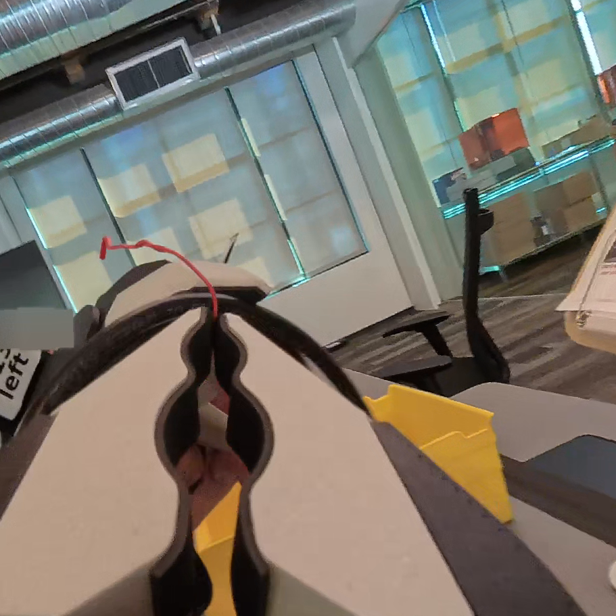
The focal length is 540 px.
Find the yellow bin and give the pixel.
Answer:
(442,444)

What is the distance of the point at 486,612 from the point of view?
0.217 ft

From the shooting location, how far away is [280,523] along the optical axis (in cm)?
7.3

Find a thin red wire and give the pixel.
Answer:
(195, 270)

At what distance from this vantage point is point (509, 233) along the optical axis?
5.49 metres

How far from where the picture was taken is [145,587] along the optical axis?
0.06 metres

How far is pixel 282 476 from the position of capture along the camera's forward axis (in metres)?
0.08

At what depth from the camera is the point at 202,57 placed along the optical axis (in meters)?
4.60

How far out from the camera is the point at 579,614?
0.07m

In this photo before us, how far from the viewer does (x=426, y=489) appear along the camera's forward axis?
8.3cm
